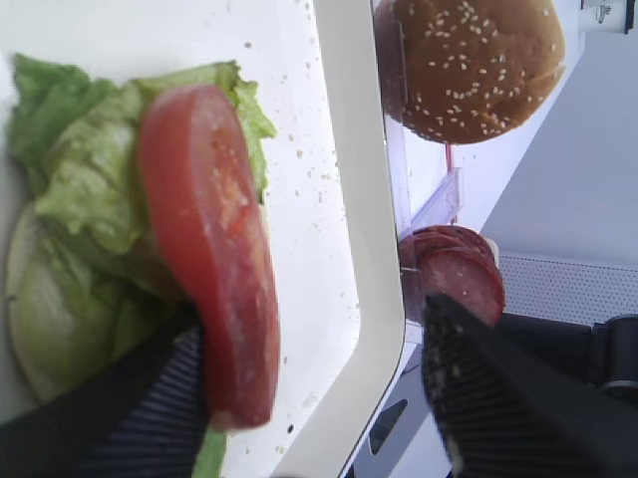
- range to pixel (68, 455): 56 millimetres
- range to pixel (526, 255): 1763 millimetres
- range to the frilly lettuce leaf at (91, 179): 100 millimetres
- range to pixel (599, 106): 1461 millimetres
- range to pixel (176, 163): 98 millimetres
